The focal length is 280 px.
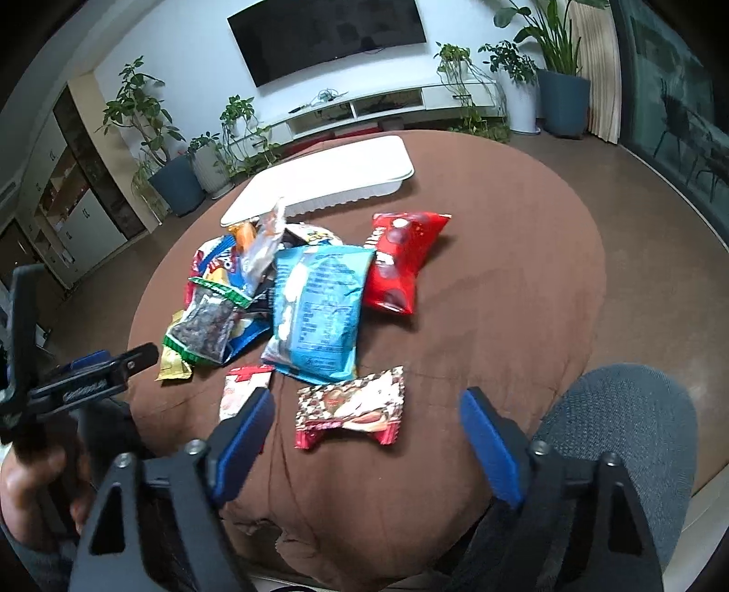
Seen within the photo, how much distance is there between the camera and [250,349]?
0.23 meters

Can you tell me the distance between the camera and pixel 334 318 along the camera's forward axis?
0.19 meters

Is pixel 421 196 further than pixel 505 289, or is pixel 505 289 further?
pixel 421 196

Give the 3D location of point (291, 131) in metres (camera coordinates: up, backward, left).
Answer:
(1.423, -1.762, 0.579)

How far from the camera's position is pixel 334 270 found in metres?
0.20

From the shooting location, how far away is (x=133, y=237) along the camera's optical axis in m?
2.40

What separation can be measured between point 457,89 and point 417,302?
6.658 ft

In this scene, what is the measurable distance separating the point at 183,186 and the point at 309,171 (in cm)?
230.1

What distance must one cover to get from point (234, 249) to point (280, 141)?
2.07 meters

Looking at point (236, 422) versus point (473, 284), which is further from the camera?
point (473, 284)

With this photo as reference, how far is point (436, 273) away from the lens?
0.23 meters

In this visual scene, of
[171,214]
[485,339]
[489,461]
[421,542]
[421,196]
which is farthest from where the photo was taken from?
[171,214]

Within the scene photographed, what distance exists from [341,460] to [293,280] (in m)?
0.13

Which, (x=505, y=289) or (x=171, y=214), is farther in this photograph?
(x=171, y=214)

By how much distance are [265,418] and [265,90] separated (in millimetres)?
2521

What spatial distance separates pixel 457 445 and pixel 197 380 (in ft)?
0.76

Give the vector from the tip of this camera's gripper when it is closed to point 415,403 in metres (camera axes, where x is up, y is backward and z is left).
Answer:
(-0.019, -0.037, -0.030)

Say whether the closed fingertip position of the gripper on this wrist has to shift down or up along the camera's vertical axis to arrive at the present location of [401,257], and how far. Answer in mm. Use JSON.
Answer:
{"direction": "up", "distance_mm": 83}

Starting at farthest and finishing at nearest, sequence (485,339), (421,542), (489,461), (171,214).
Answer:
(171,214), (485,339), (421,542), (489,461)

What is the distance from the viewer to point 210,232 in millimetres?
429

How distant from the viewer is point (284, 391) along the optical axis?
0.639 feet

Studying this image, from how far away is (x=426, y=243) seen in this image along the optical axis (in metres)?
0.24

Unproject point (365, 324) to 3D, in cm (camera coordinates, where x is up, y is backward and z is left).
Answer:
(-0.7, -21.4, 0.1)

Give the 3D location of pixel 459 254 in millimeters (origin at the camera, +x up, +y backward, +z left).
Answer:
(54, -235, -82)

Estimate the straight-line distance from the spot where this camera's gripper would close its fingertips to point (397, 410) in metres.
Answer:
0.03

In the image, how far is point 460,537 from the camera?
116mm

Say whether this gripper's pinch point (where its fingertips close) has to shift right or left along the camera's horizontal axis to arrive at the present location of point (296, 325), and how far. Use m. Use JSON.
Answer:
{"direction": "left", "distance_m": 0.049}
